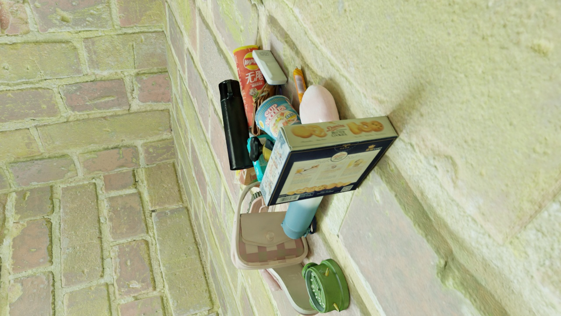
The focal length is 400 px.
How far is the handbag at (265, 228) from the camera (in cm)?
104.8
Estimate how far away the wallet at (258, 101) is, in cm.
98.9
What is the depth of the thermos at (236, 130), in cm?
109.5
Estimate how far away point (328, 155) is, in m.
0.638
